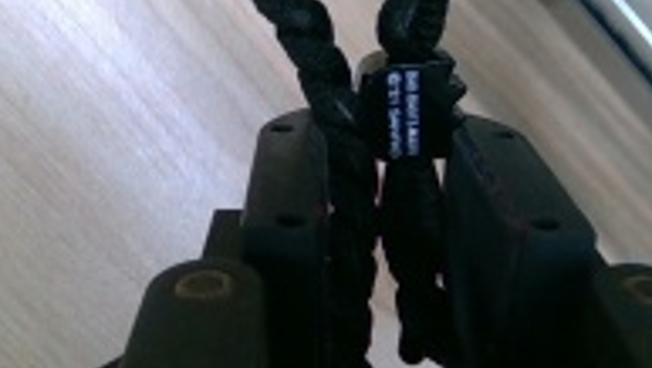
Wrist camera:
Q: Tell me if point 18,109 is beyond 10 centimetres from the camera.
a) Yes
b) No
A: a) Yes
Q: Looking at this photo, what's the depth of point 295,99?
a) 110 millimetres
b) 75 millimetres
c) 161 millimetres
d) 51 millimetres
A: c) 161 millimetres
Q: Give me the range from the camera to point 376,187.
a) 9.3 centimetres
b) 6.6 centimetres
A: a) 9.3 centimetres
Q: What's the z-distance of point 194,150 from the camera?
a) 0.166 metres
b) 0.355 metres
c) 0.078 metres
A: a) 0.166 metres
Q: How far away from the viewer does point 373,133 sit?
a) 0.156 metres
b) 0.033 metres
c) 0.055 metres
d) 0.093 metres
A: d) 0.093 metres
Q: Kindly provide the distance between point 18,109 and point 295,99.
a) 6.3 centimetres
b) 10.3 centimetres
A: a) 6.3 centimetres
